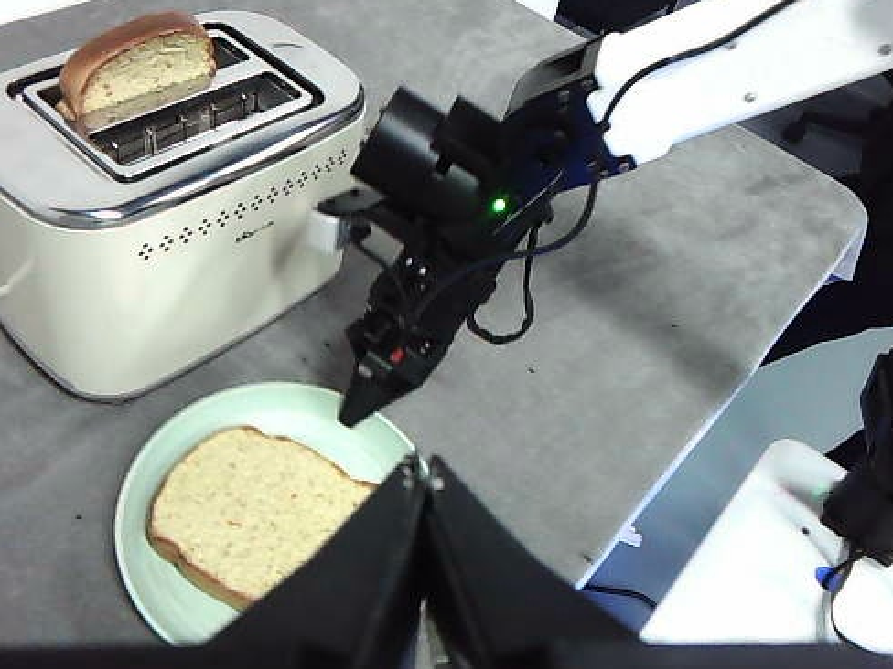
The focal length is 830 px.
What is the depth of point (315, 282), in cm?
65.9
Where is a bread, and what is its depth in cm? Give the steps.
Position in the image: (251, 501)
Edge pixels: (185, 574), (303, 446)
Size in pixels = sqrt((303 - 185)^2 + (574 - 446)^2) = 174 px
Actual size: about 11.0 cm
Depth = focal length * actual size / size in pixels = 830 * 11.0 / 174 = 52.5 cm
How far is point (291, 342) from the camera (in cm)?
64.0
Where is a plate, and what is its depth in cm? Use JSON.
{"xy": [182, 615], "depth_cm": 48.2}
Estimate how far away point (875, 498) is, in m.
0.57
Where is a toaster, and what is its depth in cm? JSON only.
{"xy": [145, 240], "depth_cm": 47.1}
